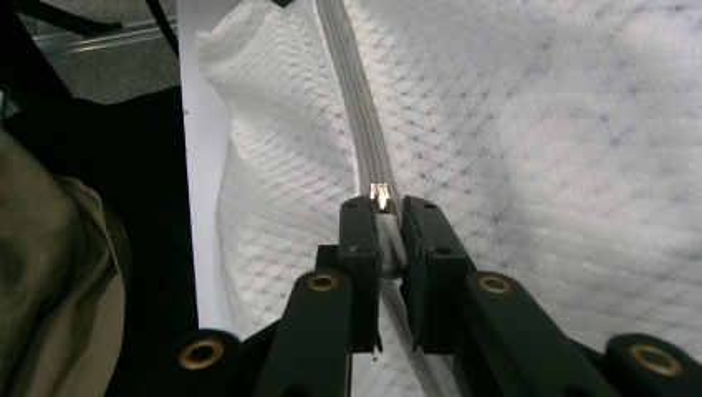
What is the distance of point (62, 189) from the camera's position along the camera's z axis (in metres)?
0.292

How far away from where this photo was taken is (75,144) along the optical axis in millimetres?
321

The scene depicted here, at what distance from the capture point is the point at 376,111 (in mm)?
143

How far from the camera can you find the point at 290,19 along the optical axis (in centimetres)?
17.0

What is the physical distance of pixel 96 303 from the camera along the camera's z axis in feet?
0.907

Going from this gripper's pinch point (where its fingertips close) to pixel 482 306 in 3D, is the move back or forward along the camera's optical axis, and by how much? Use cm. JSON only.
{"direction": "back", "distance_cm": 5.0}

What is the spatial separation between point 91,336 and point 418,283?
0.952 feet

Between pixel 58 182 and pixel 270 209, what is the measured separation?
258 millimetres

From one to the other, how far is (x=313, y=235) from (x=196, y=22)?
19.8 centimetres

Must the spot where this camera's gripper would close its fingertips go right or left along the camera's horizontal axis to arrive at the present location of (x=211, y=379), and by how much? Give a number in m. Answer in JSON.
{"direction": "left", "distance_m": 0.029}

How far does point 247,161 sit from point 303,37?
6.3cm

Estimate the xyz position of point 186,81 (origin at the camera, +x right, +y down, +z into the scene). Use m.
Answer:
(-0.104, -0.074, 0.227)

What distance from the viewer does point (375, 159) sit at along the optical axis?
131 millimetres

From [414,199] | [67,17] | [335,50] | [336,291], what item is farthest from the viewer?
[67,17]

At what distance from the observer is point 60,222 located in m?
0.276

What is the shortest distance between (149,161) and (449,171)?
0.984 ft

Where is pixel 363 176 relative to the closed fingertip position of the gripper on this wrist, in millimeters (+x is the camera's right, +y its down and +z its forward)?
(-4, -14, 16)

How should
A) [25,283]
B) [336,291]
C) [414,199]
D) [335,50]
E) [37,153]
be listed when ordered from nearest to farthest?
[336,291] → [414,199] → [335,50] → [25,283] → [37,153]

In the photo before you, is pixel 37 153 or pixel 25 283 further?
pixel 37 153

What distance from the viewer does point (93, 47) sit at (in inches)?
43.70

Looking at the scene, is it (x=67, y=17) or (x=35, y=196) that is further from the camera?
(x=67, y=17)

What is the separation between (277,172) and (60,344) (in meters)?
0.228

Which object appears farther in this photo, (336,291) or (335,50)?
(335,50)

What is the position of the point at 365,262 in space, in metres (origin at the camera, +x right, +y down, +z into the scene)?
(0.003, 0.013, 0.075)

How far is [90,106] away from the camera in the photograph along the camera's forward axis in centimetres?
34.2

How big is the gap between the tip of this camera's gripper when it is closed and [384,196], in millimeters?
9

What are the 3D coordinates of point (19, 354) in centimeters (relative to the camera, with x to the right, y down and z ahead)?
(-22.1, 10.5, 24.0)
